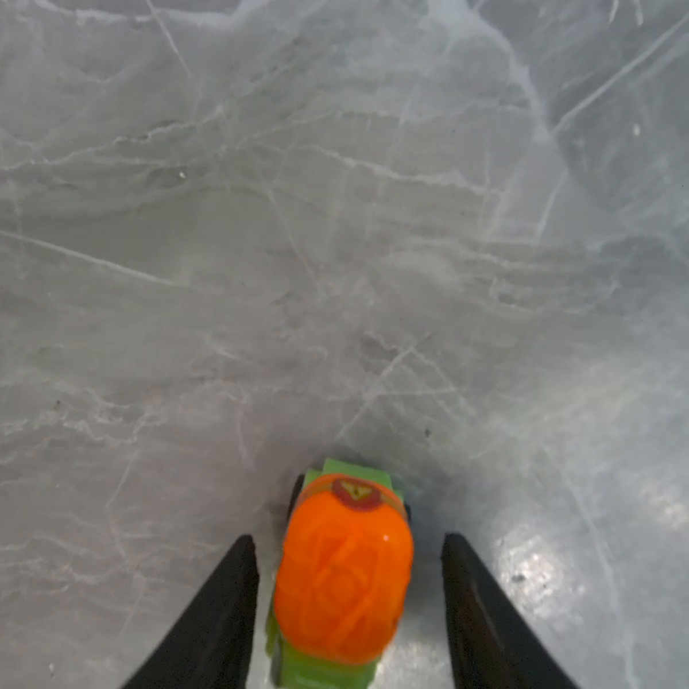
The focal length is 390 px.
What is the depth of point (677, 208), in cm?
10.1
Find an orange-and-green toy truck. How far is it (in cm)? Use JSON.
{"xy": [341, 582], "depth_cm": 7.3}
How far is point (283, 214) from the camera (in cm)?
11.4
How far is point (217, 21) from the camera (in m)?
0.119
